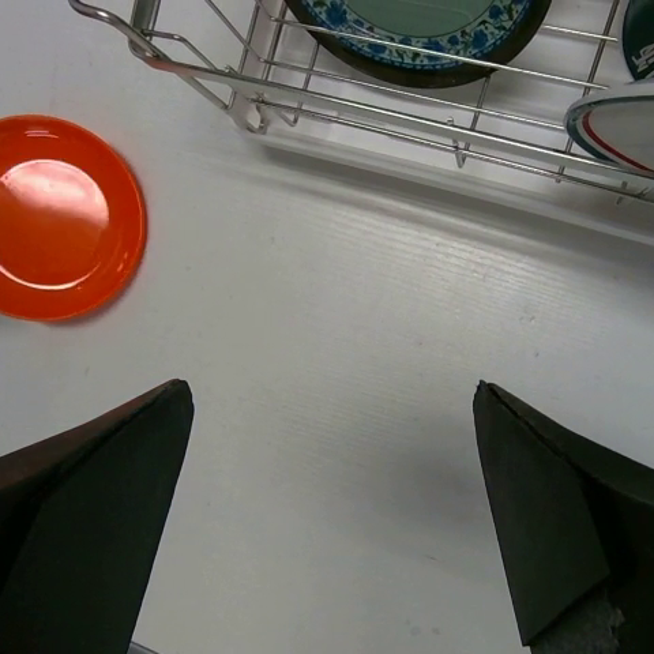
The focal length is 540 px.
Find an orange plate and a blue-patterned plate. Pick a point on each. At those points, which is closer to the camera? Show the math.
Orange plate: pixel (34, 183), depth ≈ 41.2 cm
Blue-patterned plate: pixel (488, 30), depth ≈ 28.2 cm
Compare the depths: 28.2 < 41.2
Answer: blue-patterned plate
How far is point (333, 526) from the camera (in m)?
0.386
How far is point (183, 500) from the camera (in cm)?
41.4
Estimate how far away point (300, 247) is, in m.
0.381
